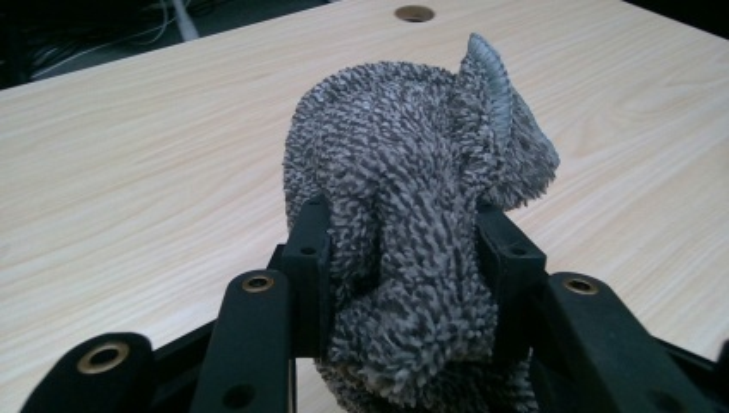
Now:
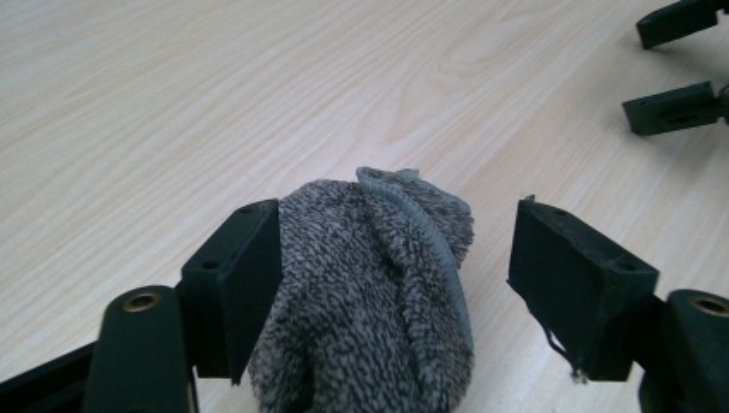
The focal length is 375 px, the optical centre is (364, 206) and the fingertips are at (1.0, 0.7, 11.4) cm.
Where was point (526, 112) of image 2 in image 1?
[693, 154]
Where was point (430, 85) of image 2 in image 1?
[607, 123]
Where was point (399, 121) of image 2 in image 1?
[584, 143]
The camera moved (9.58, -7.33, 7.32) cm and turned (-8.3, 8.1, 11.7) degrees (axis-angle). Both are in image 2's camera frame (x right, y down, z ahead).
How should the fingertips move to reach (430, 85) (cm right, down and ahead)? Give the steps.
Match in image 1: (607, 123)
Lens distortion: small
Without the rotation = (607, 123) rotated by (8.3, -8.1, -11.7) degrees = (522, 30)
Shift in x = 522 − 430 = 92 px
Pixels from centre = 522 − 364 = 158 px
Depth = (focal length × move right − pixels from centre × move ahead) ÷ shift = (375 × 9.58 − 158 × 7.32) ÷ 92 = (3592.5 − 1156.56) ÷ 92 = 2435.94 ÷ 92 = 26.5 cm
Right of the camera = (x − centre x) × depth ÷ focal length = (430 − 364) × 26.5 ÷ 375 = 4.7 cm
Down from the camera = (y − centre y) × depth ÷ focal length = (85 − 206) × 26.5 ÷ 375 = -8.6 cm
From the fingertips = (right, down, depth) − fingertips = (4.7, -8.6, 26.5) − (1.0, 0.7, 11.4) = (3.7, -9.3, 15.1) cm
Would closing now pinch that exact spot? no
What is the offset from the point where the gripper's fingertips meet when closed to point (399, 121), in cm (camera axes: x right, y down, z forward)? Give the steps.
Match in image 1: (584, 143)
Lens distortion: small
Without the rotation = (584, 143) rotated by (8.3, -8.1, -11.7) degrees = (504, 54)
Shift in x = 504 − 399 = 105 px
Pixels from centre = 504 − 364 = 140 px
Depth = (focal length × move right − pixels from centre × move ahead) ÷ shift = (375 × 9.58 − 140 × 7.32) ÷ 105 = (3592.5 − 1024.8) ÷ 105 = 2567.7 ÷ 105 = 24.5 cm
Right of the camera = (x − centre x) × depth ÷ focal length = (399 − 364) × 24.5 ÷ 375 = 2.3 cm
Down from the camera = (y − centre y) × depth ÷ focal length = (121 − 206) × 24.5 ÷ 375 = -5.6 cm
From the fingertips = (right, down, depth) − fingertips = (2.3, -5.6, 24.5) − (1.0, 0.7, 11.4) = (1.3, -6.3, 13.1) cm
Would closing now pinch that exact spot? no
